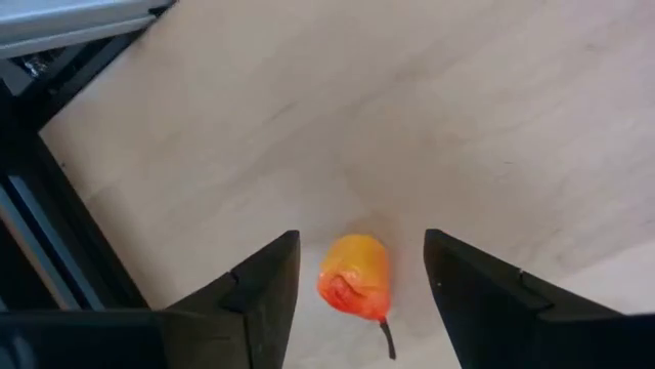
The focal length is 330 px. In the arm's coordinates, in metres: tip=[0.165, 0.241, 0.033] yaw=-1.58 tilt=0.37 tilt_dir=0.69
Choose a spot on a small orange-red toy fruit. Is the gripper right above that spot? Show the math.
Small orange-red toy fruit: pixel (356, 274)
Going straight down, the gripper lands at: (372, 223)
Error right in the picture ≈ -0.003 m
Error up in the picture ≈ -0.015 m
Picture right, in the arm's axes = (cos(yaw), sin(yaw)) = (cos(-1.58), sin(-1.58)) = (-0.009, -1.000)
Picture up, in the arm's axes = (-sin(yaw), cos(yaw)) = (1.000, -0.009)
Move = error right × picture right + error up × picture up = -0.003 × (-0.009, -1.000) + (-0.015) × (1.000, -0.009) = (-0.015, 0.003) m
Target = tip + move = (0.165, 0.241) + (-0.015, 0.003) = (0.150, 0.244) m
Distance to move = √((-0.015)² + 0.003²) = 0.015 m
Lined up (within 0.02 m)? 0.015 < 0.02, so yes
